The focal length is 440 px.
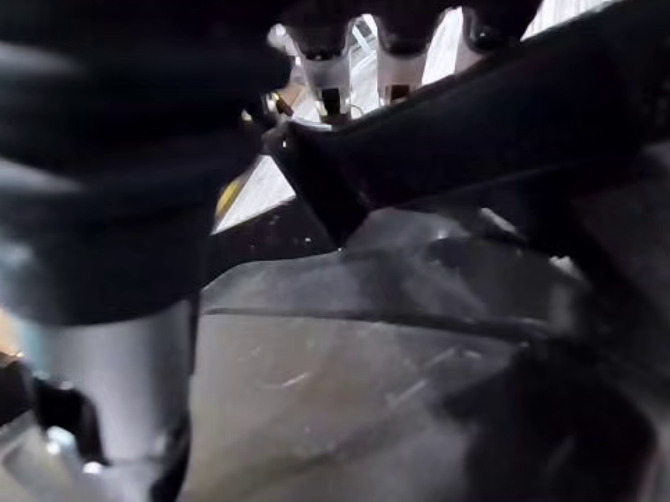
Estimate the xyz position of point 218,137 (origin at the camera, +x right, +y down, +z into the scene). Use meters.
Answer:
(-0.018, -0.018, 0.070)

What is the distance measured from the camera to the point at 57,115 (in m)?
0.059

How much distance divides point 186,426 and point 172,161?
0.065 m

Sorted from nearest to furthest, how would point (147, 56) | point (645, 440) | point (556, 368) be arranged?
point (147, 56), point (645, 440), point (556, 368)

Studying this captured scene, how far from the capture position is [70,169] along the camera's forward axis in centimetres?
6.3

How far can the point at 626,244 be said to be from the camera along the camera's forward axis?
117 mm

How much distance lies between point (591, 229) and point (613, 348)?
0.037 meters

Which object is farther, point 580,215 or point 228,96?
point 580,215

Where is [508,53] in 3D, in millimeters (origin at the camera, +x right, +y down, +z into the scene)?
(46, -53, 115)

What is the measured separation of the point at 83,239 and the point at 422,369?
9.9 cm

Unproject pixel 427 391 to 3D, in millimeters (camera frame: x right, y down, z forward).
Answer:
(27, 41, 126)

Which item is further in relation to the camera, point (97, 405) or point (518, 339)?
point (518, 339)

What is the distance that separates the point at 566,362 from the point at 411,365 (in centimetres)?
4.5

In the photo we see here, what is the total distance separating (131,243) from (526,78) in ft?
0.351

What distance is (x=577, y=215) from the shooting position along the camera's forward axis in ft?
0.422

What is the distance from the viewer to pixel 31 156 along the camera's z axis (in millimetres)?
63

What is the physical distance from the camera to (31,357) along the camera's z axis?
0.083 m

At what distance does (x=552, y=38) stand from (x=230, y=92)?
0.287 ft

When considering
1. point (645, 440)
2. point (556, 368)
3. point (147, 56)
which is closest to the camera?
point (147, 56)

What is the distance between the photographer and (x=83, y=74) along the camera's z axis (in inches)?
2.25

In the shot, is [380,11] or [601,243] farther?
[601,243]

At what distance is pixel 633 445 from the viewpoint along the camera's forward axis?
88 millimetres

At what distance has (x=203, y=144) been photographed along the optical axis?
0.069 metres
